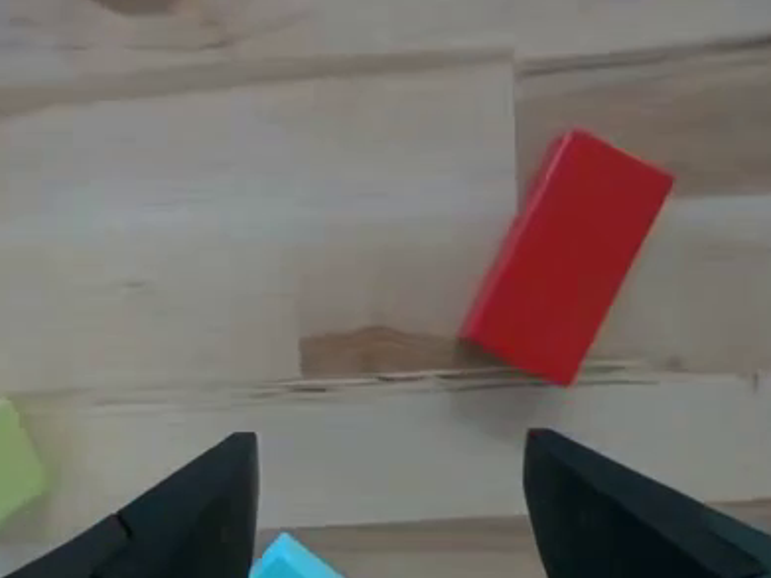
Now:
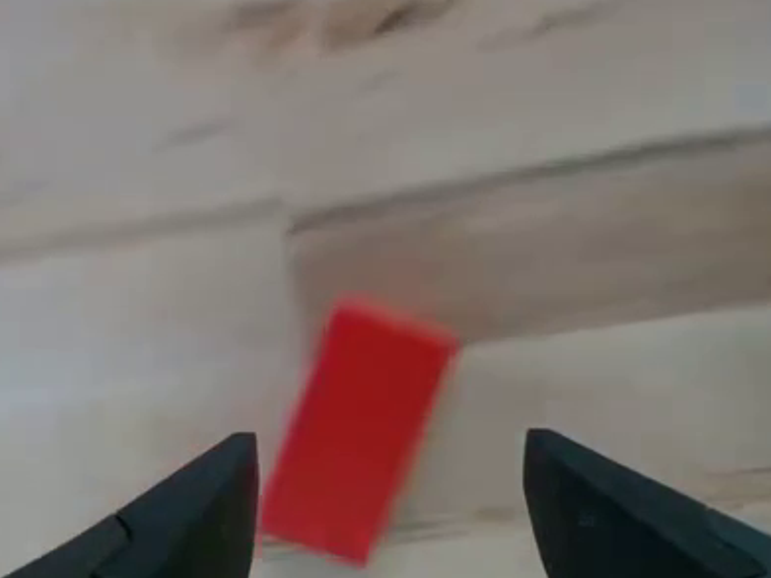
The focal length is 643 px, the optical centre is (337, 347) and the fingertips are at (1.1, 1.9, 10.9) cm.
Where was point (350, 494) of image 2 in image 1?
[564, 312]
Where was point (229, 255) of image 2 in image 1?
[461, 95]
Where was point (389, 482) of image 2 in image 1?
[603, 309]
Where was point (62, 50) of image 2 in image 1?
out of view
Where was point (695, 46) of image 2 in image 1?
out of view
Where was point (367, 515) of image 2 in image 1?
[578, 341]
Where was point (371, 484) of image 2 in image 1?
[585, 304]
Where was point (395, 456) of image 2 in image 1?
[611, 278]
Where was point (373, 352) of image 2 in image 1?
[604, 174]
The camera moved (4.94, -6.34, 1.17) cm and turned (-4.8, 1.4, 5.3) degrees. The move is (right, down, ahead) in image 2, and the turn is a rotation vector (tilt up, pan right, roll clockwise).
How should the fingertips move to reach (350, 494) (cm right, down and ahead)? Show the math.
Same point in image 1: (564, 312)
Lens distortion: small
With the camera's turn undone = (564, 312) rotated by (4.8, -1.4, -5.3) degrees = (542, 238)
Disparity in y = 238 - 494 = -256 px
Pixels from centre = 238 - 347 = -109 px
Depth = (focal length × move down - pixels from centre × move ahead) / disparity = (643 × (-6.34) - (-109) × 1.17) / (-256) = (-4076.62 - (-127.53)) / (-256) = -3949.09 / (-256) = 15.4 cm
Right of the camera = (x - centre x) × depth / focal length = (350 - 337) × 15.4 / 643 = 0.3 cm
Down from the camera = (y - centre y) × depth / focal length = (494 - 347) × 15.4 / 643 = 3.5 cm
From the fingertips = (right, down, depth) - fingertips = (0.3, 3.5, 15.4) - (1.1, 1.9, 10.9) = (-0.8, 1.6, 4.5) cm
Between the fingers? no
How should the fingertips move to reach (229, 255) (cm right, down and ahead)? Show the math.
Same point in image 1: (461, 95)
Lens distortion: small
With the camera's turn undone = (461, 95) rotated by (4.8, -1.4, -5.3) degrees = (422, 22)
Disparity in y = 22 - 255 = -233 px
Pixels from centre = 22 - 347 = -325 px
Depth = (focal length × move down - pixels from centre × move ahead) / disparity = (643 × (-6.34) - (-325) × 1.17) / (-233) = (-4076.62 - (-380.25)) / (-233) = -3696.37 / (-233) = 15.9 cm
Right of the camera = (x - centre x) × depth / focal length = (229 - 337) × 15.9 / 643 = -2.7 cm
Down from the camera = (y - centre y) × depth / focal length = (255 - 347) × 15.9 / 643 = -2.3 cm
From the fingertips = (right, down, depth) - fingertips = (-2.7, -2.3, 15.9) - (1.1, 1.9, 10.9) = (-3.8, -4.2, 5.0) cm
Between the fingers? no
